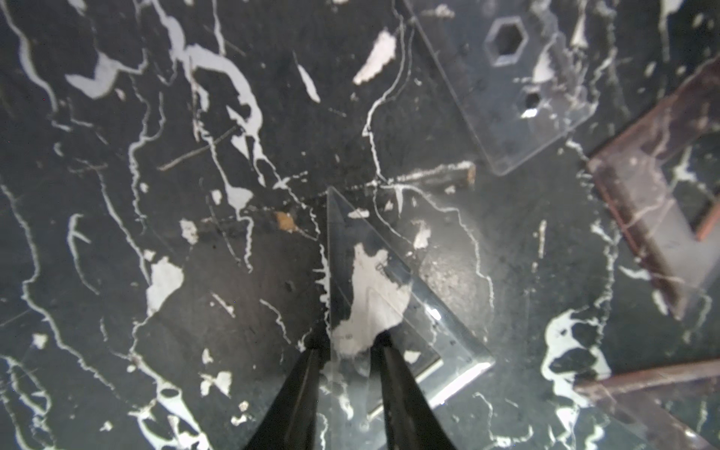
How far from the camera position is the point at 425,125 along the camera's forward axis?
7.4cm

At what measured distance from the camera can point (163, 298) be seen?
3.46 inches

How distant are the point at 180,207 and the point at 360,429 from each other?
4.12 inches

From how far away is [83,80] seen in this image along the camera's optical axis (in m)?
0.071

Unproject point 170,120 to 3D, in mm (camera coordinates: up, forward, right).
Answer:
(27, 74, -53)

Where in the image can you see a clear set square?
[347,240]

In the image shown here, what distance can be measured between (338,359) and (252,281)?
4.2cm

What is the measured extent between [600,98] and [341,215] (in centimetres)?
8.2

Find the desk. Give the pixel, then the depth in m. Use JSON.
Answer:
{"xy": [117, 233], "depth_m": 0.082}

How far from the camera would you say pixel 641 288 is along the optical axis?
87 mm

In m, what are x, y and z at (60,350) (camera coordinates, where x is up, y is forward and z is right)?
(-0.045, 0.093, -0.108)

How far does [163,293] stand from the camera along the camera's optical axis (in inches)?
3.44

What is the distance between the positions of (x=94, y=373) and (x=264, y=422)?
0.279 ft

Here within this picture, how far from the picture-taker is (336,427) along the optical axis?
0.102 metres

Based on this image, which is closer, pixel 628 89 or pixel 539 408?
pixel 628 89

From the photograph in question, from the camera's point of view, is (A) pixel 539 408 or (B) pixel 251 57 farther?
(A) pixel 539 408

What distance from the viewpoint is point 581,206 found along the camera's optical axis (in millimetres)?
80

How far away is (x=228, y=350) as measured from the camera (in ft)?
0.306
